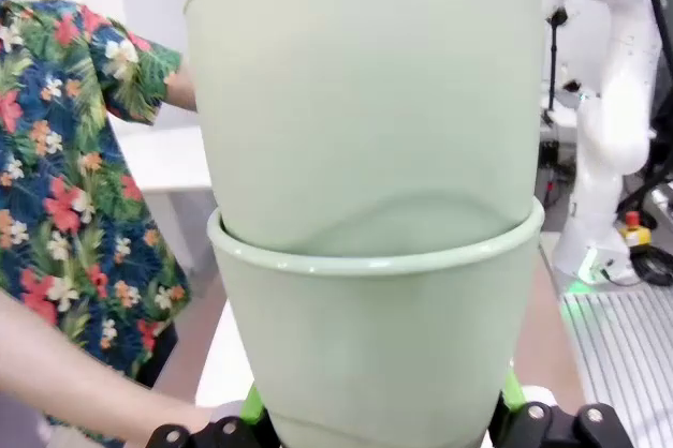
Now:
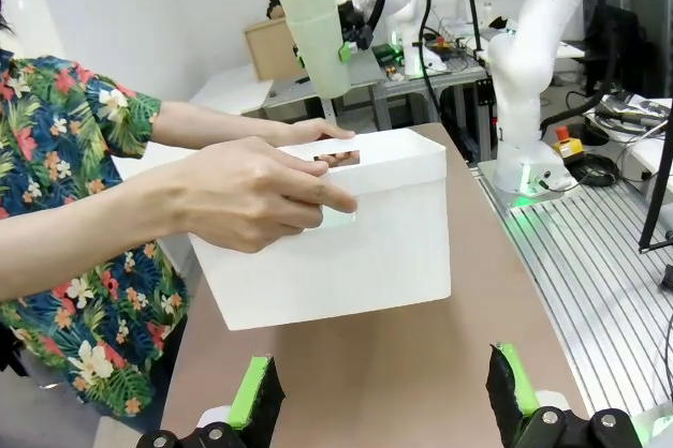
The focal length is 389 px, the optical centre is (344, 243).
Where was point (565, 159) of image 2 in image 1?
[630, 248]
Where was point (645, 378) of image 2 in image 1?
out of view
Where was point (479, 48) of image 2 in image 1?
[550, 108]
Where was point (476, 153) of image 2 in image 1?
hidden
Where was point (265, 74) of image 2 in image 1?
hidden
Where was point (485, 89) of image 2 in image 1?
[550, 152]
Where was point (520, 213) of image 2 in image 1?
[573, 301]
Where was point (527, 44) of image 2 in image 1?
[626, 116]
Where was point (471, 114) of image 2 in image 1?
hidden
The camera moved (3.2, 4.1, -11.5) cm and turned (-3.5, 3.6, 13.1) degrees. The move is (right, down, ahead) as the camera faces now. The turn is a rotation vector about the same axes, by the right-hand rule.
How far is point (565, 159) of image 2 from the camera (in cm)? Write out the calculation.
Same point in image 1: (630, 248)
Lens distortion: too large to triangulate
Depth ≈ 98.9 cm
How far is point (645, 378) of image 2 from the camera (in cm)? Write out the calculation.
Same point in image 1: out of view, so can't triangulate
Depth ≈ 50.2 cm
